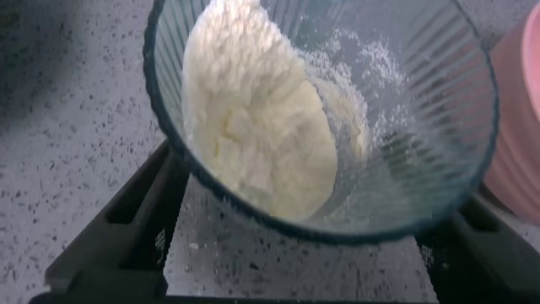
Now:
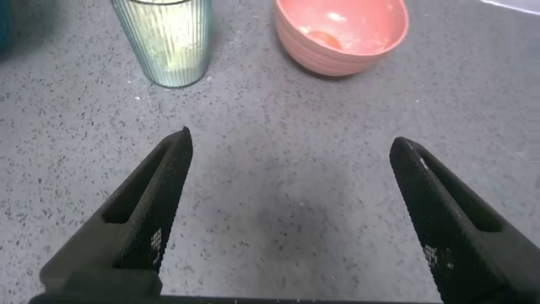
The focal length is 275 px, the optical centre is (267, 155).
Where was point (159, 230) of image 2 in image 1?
on the gripper
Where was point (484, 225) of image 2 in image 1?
on the gripper
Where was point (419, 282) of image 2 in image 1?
out of view
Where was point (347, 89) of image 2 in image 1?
out of view
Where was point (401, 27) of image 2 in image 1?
out of view
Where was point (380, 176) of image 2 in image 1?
out of view
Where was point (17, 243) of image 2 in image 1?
out of view
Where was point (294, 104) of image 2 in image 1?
hidden
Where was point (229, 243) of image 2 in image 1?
out of view
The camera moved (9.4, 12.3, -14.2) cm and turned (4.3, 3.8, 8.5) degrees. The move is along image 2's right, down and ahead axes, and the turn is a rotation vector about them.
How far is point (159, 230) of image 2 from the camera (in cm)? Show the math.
In image 1: it moves with the camera, so can't triangulate
Depth ≈ 8.8 cm
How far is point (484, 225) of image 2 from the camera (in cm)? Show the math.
In image 1: it moves with the camera, so can't triangulate
Depth ≈ 7.9 cm
